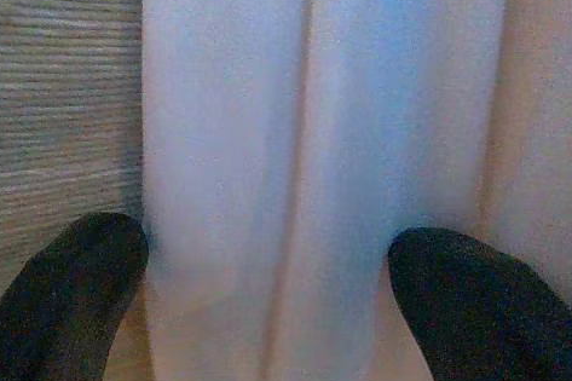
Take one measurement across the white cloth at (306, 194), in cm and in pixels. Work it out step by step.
True size ~ 6.6 cm
Edges: (144, 194), (478, 194)
Size in pixels = 478 - 144 = 334 px
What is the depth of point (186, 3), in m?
0.084
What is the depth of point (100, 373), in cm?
8.5
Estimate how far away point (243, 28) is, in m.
0.085
